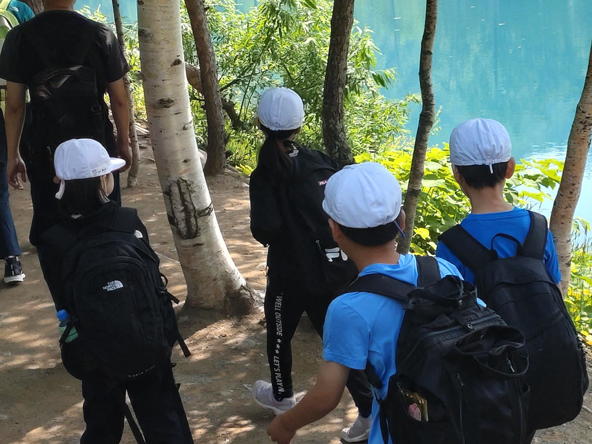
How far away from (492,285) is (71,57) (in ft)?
9.76

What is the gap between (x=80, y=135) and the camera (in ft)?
18.9

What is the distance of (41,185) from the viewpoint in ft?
18.8

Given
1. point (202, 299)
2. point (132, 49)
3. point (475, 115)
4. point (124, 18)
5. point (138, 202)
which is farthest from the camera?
point (124, 18)

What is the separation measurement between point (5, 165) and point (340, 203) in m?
4.46

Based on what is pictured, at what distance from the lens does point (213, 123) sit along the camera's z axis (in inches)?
437

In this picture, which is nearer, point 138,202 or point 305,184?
point 305,184

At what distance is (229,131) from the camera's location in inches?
631

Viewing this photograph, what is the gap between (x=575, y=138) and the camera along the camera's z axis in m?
6.19

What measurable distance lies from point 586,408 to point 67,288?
9.84ft

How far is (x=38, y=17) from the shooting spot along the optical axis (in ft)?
18.6

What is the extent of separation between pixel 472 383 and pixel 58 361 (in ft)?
12.9

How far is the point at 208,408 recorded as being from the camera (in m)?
5.76

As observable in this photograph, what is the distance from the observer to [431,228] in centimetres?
910

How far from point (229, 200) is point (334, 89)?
2907 millimetres

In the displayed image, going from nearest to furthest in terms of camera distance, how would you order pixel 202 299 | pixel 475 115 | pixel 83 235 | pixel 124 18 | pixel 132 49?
pixel 83 235 → pixel 202 299 → pixel 132 49 → pixel 475 115 → pixel 124 18

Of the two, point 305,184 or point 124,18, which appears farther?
point 124,18

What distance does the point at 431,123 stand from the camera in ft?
23.5

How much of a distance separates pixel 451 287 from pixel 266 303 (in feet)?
7.20

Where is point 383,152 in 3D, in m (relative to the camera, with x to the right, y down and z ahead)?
(0.91, -0.71, 11.44)

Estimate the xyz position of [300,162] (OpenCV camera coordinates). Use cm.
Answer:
(2, -26, 490)

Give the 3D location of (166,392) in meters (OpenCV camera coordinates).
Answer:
(-0.52, 0.70, 4.66)

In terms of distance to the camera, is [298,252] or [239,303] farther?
[239,303]
